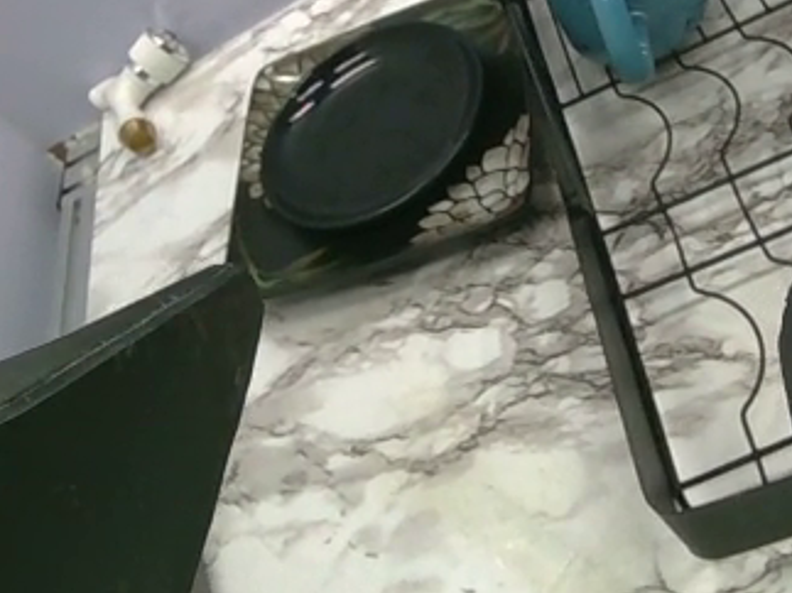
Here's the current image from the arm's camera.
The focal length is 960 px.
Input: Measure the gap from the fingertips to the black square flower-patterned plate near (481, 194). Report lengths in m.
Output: Roughly 0.369 m
